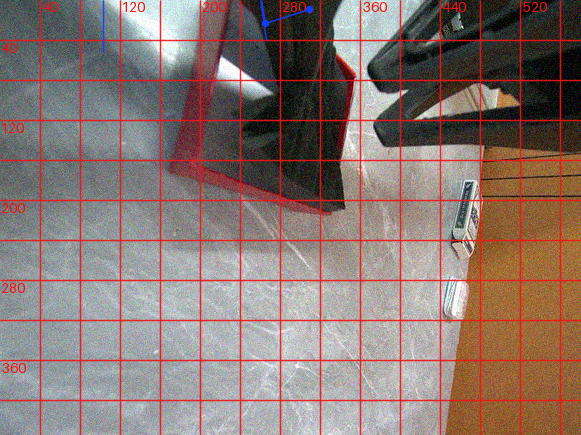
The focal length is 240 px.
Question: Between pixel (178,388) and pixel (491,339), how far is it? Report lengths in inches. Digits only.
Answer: 22.5

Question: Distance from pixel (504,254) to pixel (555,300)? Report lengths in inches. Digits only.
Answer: 3.8

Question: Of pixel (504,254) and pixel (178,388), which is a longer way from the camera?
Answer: pixel (504,254)

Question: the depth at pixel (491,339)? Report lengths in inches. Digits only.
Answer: 18.0

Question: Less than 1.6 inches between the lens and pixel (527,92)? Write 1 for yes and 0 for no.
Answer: 0

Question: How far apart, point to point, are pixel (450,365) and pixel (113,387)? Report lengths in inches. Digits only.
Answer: 20.3

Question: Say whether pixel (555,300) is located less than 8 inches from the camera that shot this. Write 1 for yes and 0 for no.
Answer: 0

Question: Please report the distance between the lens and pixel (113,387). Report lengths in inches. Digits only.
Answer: 4.1

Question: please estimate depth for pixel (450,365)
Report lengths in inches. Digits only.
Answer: 16.8

